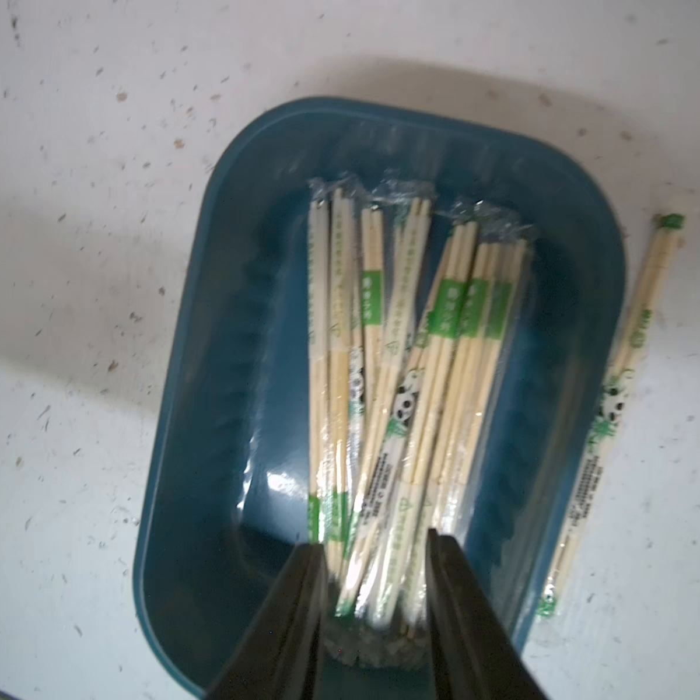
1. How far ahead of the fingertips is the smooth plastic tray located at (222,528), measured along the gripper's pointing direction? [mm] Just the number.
95
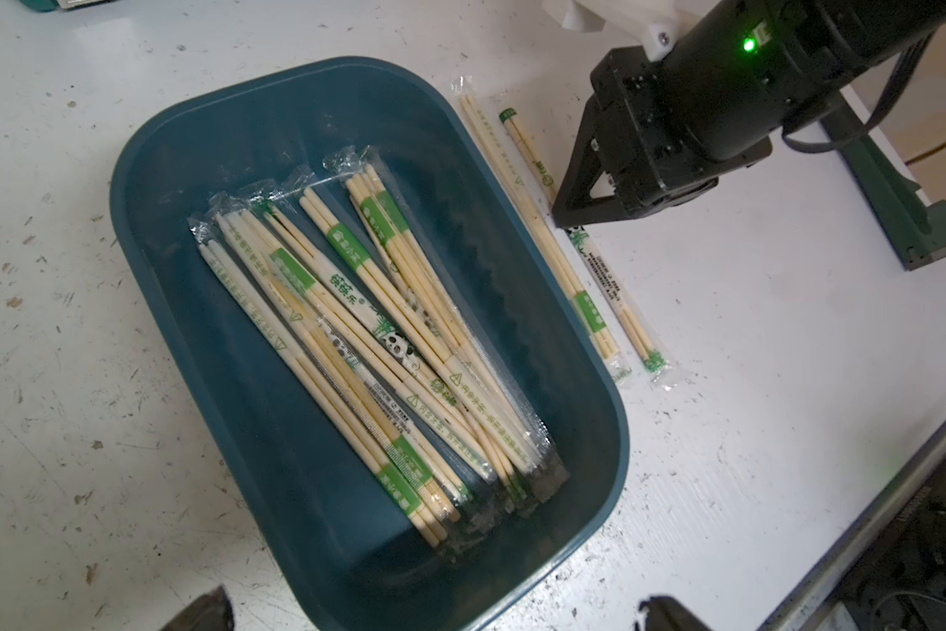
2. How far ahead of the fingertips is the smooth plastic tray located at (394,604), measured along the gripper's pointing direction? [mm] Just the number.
73
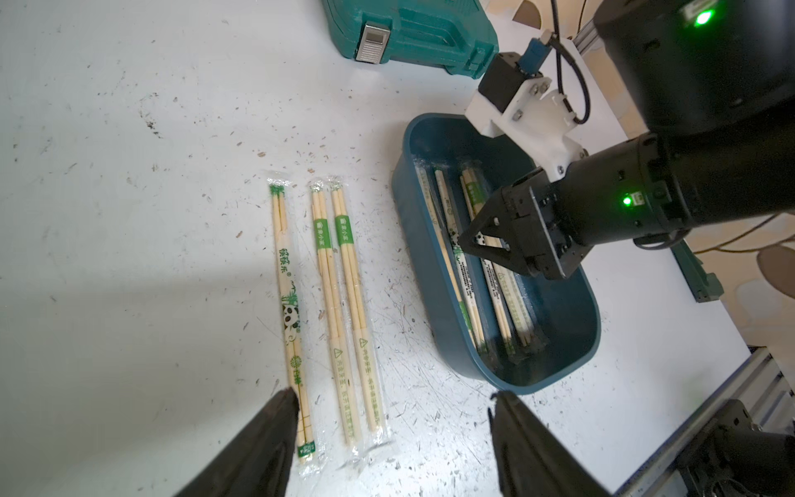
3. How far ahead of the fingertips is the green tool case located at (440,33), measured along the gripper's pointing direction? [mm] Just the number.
414
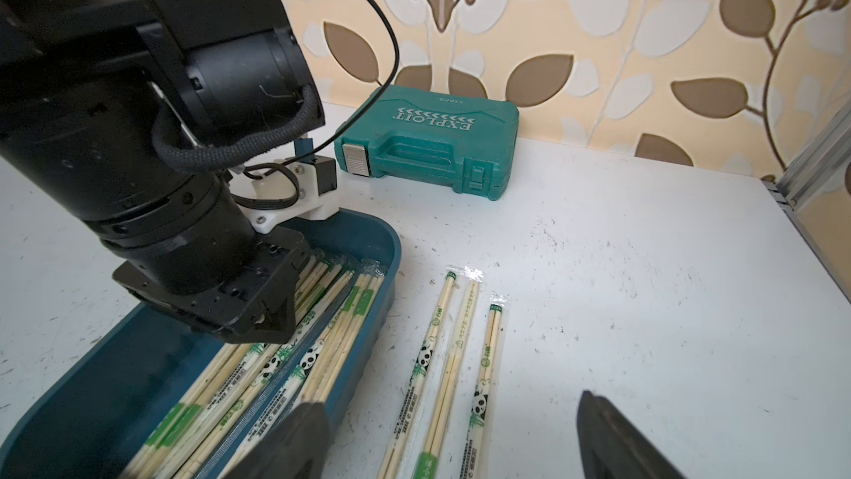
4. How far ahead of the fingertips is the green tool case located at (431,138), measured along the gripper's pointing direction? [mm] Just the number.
398
